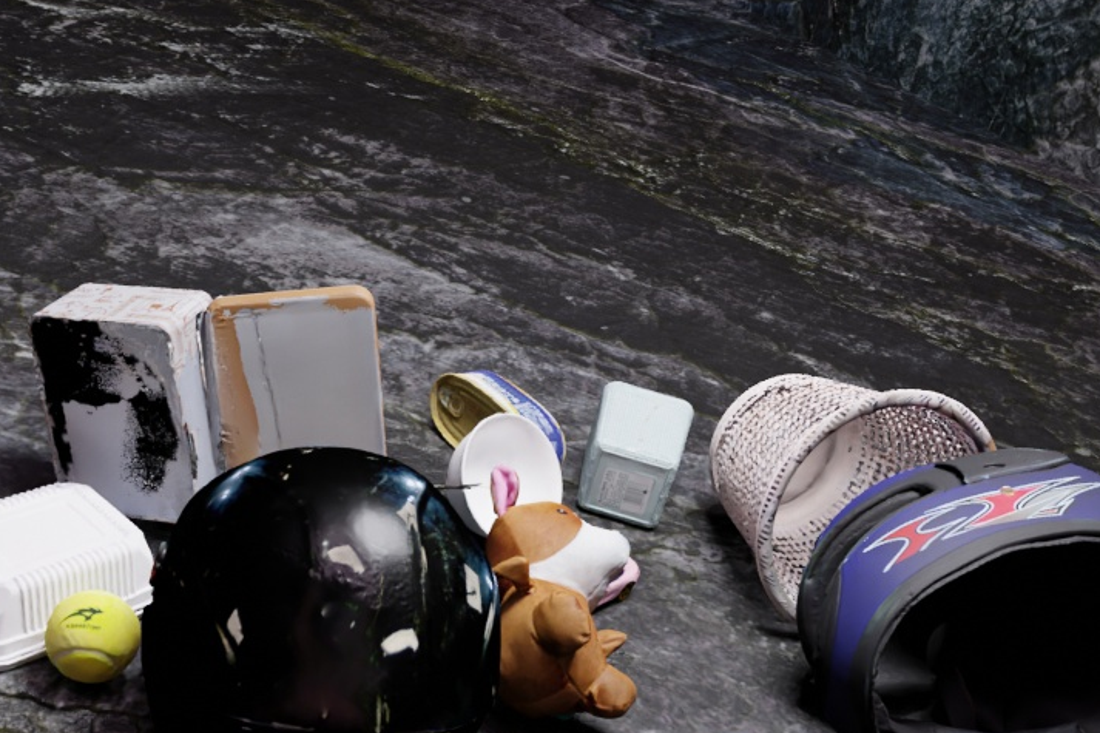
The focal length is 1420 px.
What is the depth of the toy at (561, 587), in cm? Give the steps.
Opposite edges: (513, 473), (524, 715)
Actual size: about 18.4 cm
Size in the image = sqrt((524 - 513)^2 + (715 - 473)^2) = 242 px
Depth = focal length * actual size / size in the image = 1420 * 18.4 / 242 = 108.0 cm
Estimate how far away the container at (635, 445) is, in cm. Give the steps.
Opposite edges: (651, 390), (614, 519)
Actual size: about 12.7 cm
Size in the image = sqrt((651 - 614)^2 + (519 - 390)^2) = 134 px
Depth = focal length * actual size / size in the image = 1420 * 12.7 / 134 = 134.6 cm
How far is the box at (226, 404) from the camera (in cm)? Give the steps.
Opposite edges: (43, 397), (383, 397)
Actual size: about 26.9 cm
Size in the image = 383 - 43 = 340 px
Depth = focal length * actual size / size in the image = 1420 * 26.9 / 340 = 112.3 cm
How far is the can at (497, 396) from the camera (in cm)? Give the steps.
Opposite edges: (429, 412), (561, 431)
Actual size: about 12.8 cm
Size in the image = sqrt((561 - 429)^2 + (431 - 412)^2) = 133 px
Depth = focal length * actual size / size in the image = 1420 * 12.8 / 133 = 136.7 cm
